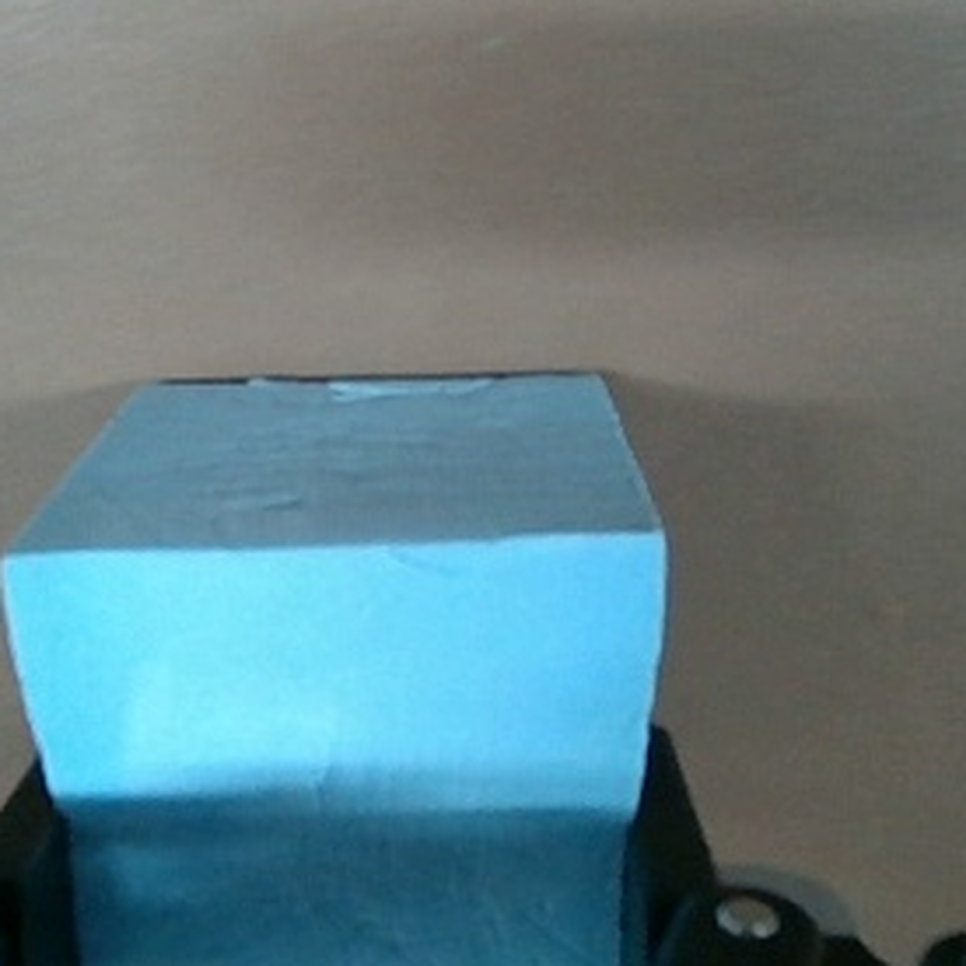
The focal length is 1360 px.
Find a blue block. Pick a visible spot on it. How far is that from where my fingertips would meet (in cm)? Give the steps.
Where the fingertips would meet: pixel (363, 842), depth ≈ 16.4 cm
Blue block: pixel (341, 628), depth ≈ 13.0 cm
Ahead = object depth - fingertip depth = 13.0 - 16.4 = -3.4 cm
Right of the fingertips ≈ 0.0 cm
Down from the fingertips ≈ -3.4 cm
Straight-line distance = √(ahead² + right² + down²) = √((-3.4)² + 0.0² + (-3.4)²) = 4.8 cm
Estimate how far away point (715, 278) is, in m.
0.18
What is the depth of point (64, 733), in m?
0.13
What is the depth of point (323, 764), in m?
0.13
